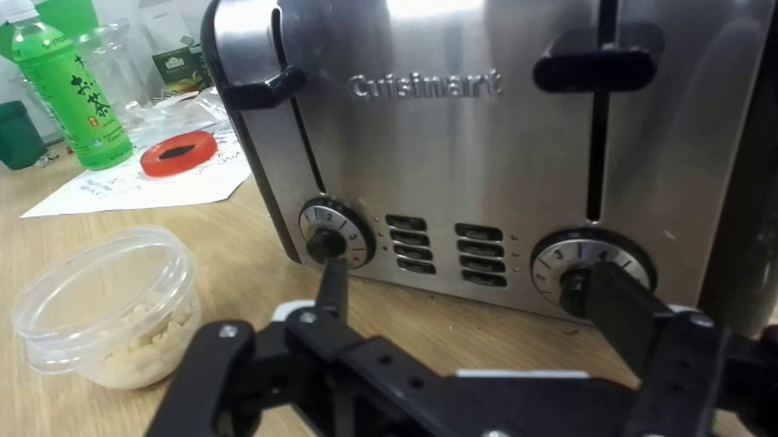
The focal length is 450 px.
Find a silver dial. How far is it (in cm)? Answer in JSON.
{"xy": [320, 216], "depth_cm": 24.5}
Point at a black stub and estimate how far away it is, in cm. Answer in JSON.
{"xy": [174, 152], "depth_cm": 51.4}
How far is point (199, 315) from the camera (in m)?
0.261
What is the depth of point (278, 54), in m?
0.206
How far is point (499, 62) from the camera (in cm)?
16.1
